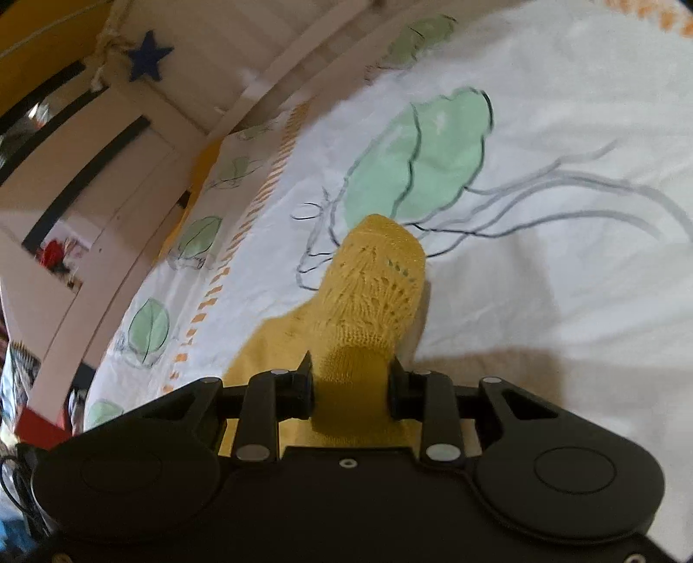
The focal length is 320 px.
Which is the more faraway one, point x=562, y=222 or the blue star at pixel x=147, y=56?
the blue star at pixel x=147, y=56
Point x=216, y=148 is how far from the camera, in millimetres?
1086 millimetres
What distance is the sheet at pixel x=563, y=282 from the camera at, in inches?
5.3 inches
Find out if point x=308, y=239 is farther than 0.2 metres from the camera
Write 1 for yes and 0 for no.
1
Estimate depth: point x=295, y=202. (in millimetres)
529 millimetres
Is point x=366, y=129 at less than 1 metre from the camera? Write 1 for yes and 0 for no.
1
